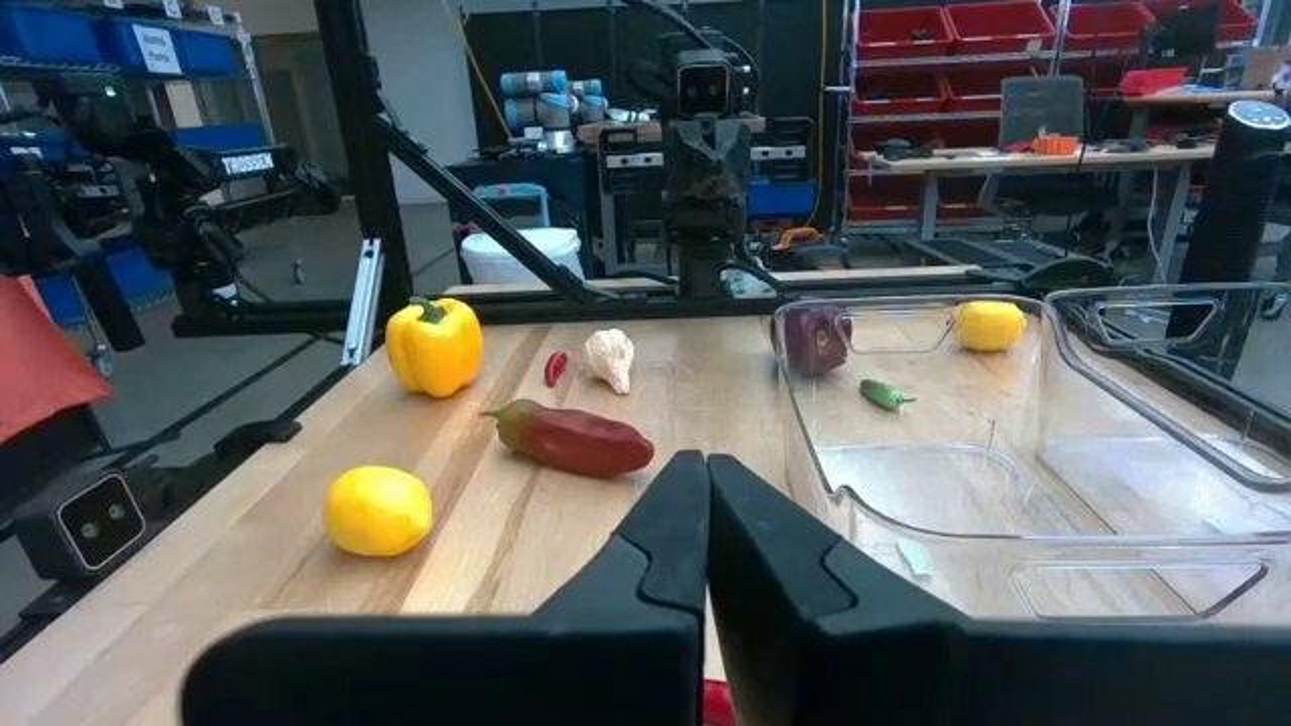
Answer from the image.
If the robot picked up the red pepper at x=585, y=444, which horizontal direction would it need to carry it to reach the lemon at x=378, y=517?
left
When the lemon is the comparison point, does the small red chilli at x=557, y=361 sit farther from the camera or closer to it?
farther
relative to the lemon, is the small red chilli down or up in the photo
up
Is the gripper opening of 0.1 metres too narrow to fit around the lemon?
no
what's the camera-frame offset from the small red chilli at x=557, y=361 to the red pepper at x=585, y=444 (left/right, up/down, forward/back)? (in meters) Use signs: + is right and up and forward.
(+0.04, -0.06, -0.18)
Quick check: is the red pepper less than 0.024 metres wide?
no
